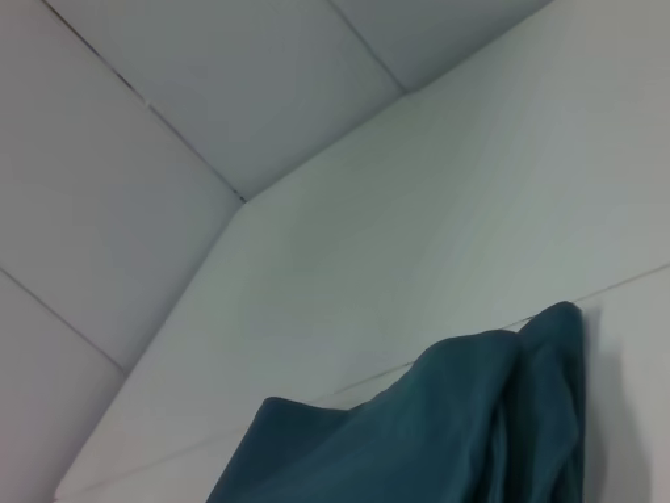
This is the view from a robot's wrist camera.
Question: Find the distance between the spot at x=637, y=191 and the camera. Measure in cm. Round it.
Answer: 54 cm

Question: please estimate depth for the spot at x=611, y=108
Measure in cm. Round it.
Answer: 66 cm

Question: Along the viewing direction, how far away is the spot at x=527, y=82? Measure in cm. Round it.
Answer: 85 cm

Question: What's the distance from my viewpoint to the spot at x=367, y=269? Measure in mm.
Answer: 782 mm

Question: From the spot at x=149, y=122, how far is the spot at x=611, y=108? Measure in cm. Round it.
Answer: 80 cm

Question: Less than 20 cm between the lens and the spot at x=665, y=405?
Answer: no

